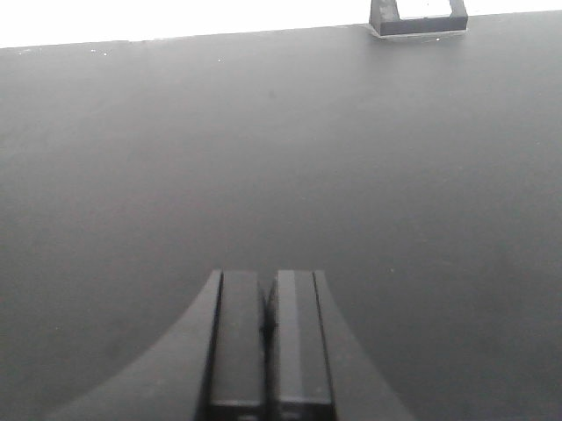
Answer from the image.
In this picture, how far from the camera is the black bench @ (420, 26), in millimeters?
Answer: 764 mm.
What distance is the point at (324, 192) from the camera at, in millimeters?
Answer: 383 mm.
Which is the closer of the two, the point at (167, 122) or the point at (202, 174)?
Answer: The point at (202, 174).
